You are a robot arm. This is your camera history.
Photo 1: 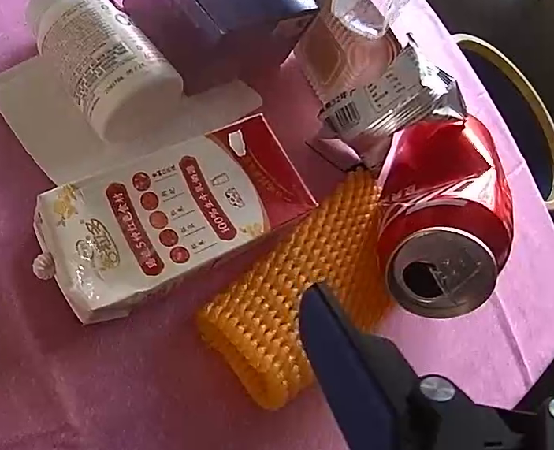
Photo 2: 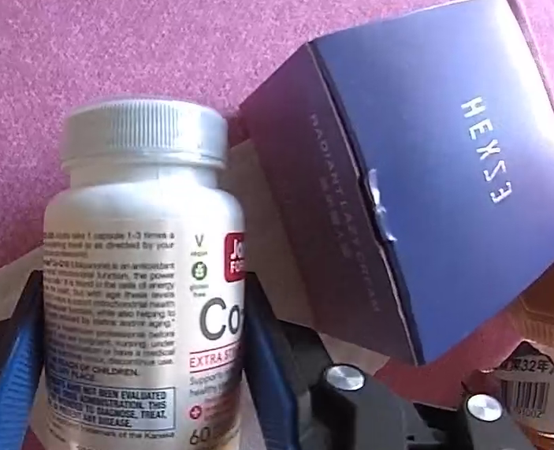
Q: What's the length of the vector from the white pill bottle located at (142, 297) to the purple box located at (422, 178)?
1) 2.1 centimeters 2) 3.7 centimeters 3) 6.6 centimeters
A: 3)
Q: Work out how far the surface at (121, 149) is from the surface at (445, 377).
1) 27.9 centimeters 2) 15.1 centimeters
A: 2)
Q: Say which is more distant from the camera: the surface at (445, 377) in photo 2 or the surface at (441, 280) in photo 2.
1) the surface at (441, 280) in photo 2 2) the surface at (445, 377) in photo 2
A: 2)
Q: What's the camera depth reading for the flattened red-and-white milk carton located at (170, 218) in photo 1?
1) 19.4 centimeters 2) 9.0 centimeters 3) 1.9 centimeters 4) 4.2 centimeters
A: 1)
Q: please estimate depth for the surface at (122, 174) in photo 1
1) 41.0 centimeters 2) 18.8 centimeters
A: 2)
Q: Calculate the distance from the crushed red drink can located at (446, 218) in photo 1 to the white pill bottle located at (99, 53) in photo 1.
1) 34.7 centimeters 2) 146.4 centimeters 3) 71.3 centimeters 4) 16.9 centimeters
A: 4)
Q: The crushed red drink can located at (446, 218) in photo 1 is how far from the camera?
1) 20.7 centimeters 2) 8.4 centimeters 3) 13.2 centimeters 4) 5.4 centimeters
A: 1)
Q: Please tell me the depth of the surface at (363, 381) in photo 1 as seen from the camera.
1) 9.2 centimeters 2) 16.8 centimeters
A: 1)
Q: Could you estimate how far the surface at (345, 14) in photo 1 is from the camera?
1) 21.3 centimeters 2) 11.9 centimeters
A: 1)
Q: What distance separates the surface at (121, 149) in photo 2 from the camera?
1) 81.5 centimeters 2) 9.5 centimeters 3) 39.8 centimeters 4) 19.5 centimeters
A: 2)
